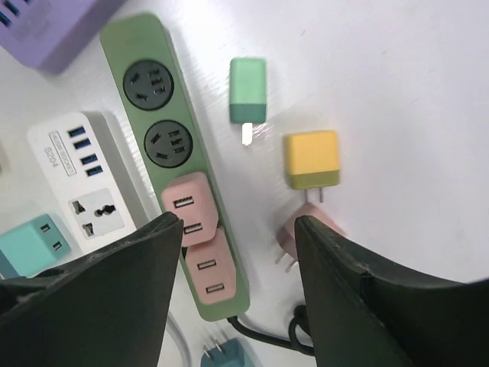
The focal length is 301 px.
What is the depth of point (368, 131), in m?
0.261
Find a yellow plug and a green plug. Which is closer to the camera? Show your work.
Yellow plug: pixel (311, 158), depth: about 23.6 cm
Green plug: pixel (247, 89), depth: about 21.0 cm
Compare the depths: 21.0 < 23.6
Closer: green plug
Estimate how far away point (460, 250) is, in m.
0.289
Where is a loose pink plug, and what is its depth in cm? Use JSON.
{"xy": [288, 235], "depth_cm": 25.3}
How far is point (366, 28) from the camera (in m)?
0.244
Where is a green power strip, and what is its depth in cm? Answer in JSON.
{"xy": [157, 114], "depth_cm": 22.1}
